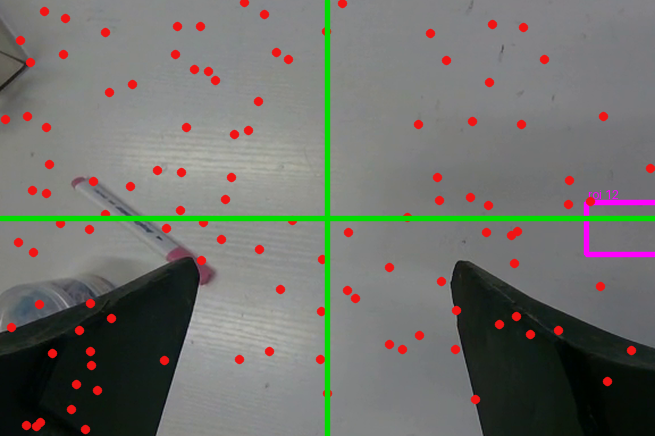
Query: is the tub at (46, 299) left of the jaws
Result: Yes.
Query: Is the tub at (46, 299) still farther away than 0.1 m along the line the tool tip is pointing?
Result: No.
